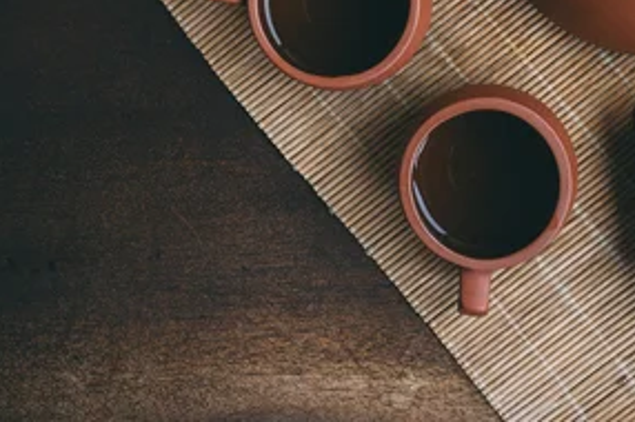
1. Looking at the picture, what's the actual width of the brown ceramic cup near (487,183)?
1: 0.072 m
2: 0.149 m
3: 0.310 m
1
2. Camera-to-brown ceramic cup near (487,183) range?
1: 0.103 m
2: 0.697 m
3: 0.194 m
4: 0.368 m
2
